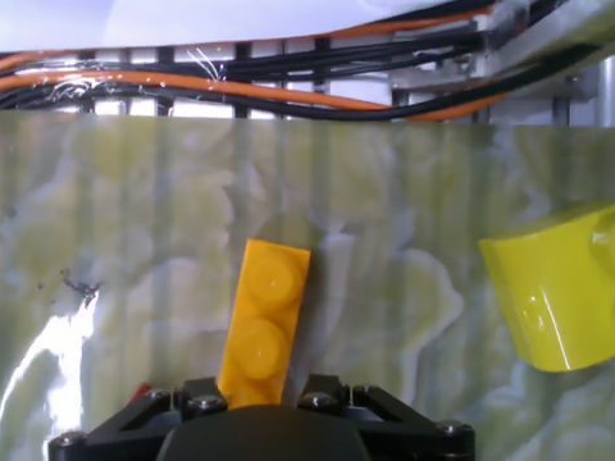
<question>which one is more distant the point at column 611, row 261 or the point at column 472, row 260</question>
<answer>the point at column 472, row 260</answer>
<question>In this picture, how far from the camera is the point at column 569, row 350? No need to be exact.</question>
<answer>about 27cm</answer>
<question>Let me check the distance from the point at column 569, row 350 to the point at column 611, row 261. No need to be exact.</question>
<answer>about 4cm</answer>
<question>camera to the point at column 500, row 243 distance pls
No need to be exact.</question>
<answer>about 27cm</answer>
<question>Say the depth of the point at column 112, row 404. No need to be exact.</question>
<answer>about 29cm</answer>
